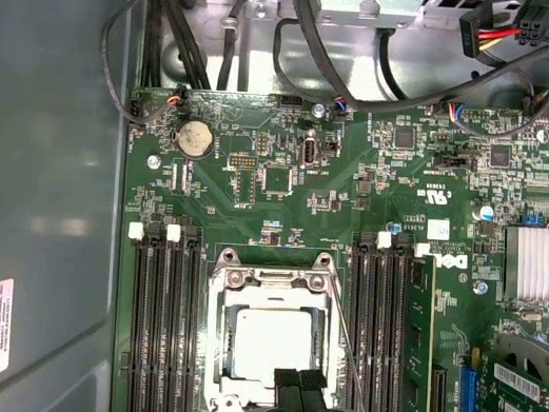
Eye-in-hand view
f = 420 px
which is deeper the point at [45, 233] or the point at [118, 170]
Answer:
point at [118, 170]
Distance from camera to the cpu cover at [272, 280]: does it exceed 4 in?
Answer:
yes
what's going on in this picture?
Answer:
a top-down view inside a computer case shows a green dell motherboard with a metal cpu socket, black memory slots and cables, and dark gripper tips at the bottom edge.
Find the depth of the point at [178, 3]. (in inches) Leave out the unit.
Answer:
9.9
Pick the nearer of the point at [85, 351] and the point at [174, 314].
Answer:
point at [85, 351]
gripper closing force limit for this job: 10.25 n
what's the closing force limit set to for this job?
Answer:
10.25 n
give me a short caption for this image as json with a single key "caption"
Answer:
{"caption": "gripper over the cpu socket of a green motherboard"}
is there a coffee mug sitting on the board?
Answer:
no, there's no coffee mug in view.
